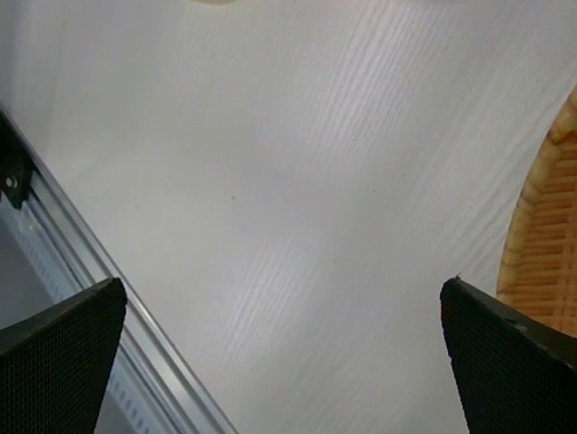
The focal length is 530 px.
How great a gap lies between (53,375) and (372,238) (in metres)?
0.202

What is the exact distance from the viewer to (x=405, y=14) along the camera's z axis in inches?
9.74

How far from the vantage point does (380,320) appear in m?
0.289

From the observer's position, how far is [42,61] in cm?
50.8

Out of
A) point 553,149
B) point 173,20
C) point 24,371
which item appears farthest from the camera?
point 173,20

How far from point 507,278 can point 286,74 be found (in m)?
0.169

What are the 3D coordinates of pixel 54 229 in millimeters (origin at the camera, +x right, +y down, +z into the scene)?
(-245, 13, 550)

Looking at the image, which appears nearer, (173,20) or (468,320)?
(468,320)

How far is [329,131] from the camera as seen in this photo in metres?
0.290

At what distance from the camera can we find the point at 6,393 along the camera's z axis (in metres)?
0.087

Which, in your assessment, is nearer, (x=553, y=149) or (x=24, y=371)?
(x=24, y=371)

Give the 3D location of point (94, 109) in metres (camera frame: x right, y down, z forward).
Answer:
(-0.168, -0.093, 0.457)

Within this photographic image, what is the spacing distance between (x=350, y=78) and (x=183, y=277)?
0.699 feet

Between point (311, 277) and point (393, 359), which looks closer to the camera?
point (393, 359)

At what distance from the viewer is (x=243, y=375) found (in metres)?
0.380

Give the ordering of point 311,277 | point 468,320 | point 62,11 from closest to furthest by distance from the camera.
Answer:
1. point 468,320
2. point 311,277
3. point 62,11

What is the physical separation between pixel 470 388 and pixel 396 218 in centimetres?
15.0

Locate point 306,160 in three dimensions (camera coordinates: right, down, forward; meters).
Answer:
(0.011, -0.033, 0.304)

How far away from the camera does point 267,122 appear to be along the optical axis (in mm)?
320

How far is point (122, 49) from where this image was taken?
0.411 meters

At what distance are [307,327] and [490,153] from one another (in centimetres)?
15.6

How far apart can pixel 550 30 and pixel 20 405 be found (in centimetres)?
21.8

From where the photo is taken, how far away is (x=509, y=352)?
0.343ft
